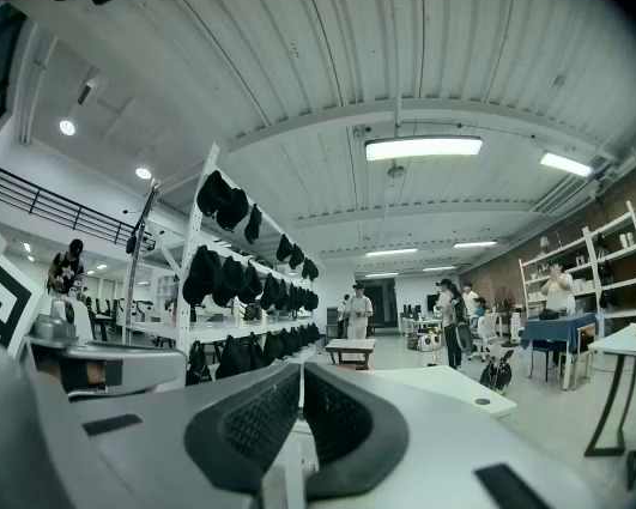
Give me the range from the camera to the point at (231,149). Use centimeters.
~167.7 centimeters
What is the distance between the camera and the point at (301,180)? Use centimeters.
~248.5 centimeters
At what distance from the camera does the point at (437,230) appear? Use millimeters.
~4010 millimeters
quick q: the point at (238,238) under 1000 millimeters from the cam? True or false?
False
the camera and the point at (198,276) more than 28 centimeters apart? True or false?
True
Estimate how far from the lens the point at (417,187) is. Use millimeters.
~2622 millimeters
